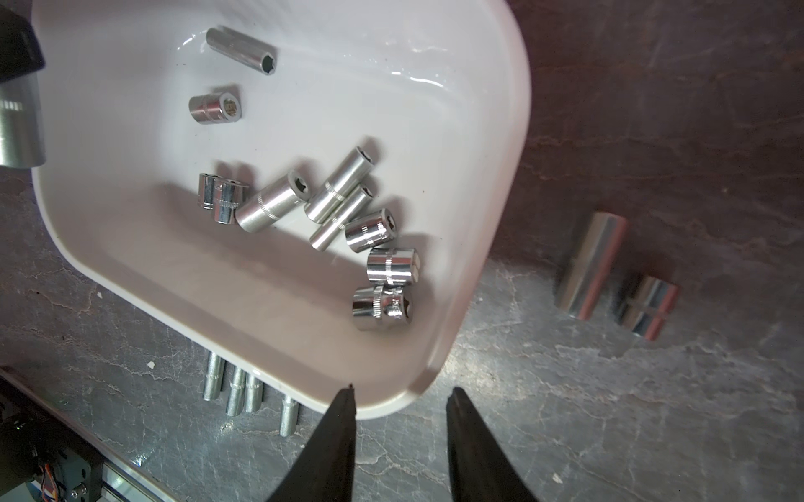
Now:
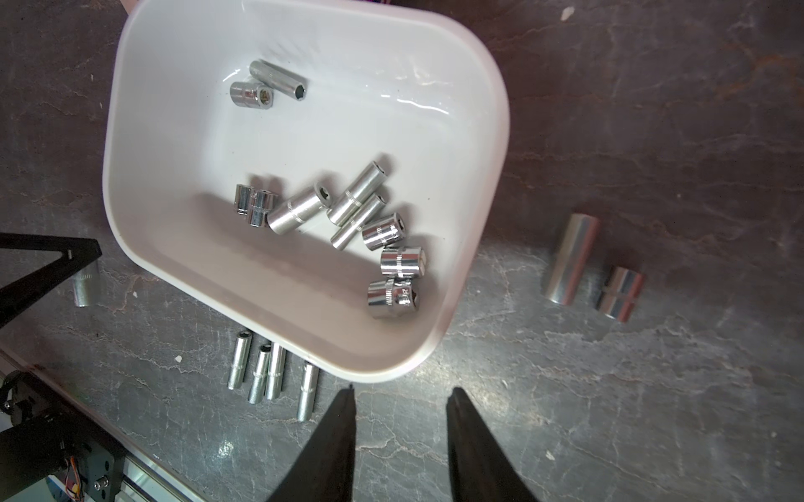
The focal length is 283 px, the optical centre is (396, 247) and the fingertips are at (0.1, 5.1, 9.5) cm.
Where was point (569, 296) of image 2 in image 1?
[588, 308]
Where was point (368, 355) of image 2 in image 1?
[353, 375]
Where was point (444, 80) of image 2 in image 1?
[442, 46]
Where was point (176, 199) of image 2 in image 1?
[131, 192]
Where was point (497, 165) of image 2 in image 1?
[514, 152]
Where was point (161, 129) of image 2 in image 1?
[104, 109]
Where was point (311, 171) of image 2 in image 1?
[285, 158]
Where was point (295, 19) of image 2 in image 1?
out of view
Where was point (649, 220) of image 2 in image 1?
[686, 219]
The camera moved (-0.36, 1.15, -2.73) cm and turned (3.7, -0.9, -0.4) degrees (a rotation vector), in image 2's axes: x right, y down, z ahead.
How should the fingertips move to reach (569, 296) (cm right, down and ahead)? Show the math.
Match in image 1: (588, 308)
Lens distortion: small
Corrected for the turn = (588, 308) rotated by (-3.7, 0.9, 0.4) degrees = (597, 330)
Disparity in y = 330 − 296 = 34 px
Pixels from centre = 330 − 247 = 83 px
Depth = (focal length × move down − pixels from centre × move ahead) ÷ disparity = (283 × 1.15 − 83 × (-2.73)) ÷ 34 = (325.45 − (-226.59)) ÷ 34 = 552.04 ÷ 34 = 16.2 cm
Right of the camera ≈ 9.9 cm
Down from the camera ≈ 2.6 cm
Offset = (right, down, depth) − fingertips = (9.9, 2.6, 16.2) − (0.1, 5.1, 9.5) = (9.8, -2.5, 6.7) cm
Between the fingers? no
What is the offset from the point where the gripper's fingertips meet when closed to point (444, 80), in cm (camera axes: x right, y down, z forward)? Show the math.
Match in image 1: (442, 46)
Lens distortion: small, but non-square pixels can throw off triangulation
Estimated depth ≈ 14.0 cm
Right of the camera ≈ 2.3 cm
Down from the camera ≈ -7.7 cm
Offset = (right, down, depth) − fingertips = (2.3, -7.7, 14.0) − (0.1, 5.1, 9.5) = (2.2, -12.8, 4.5) cm
Between the fingers? no
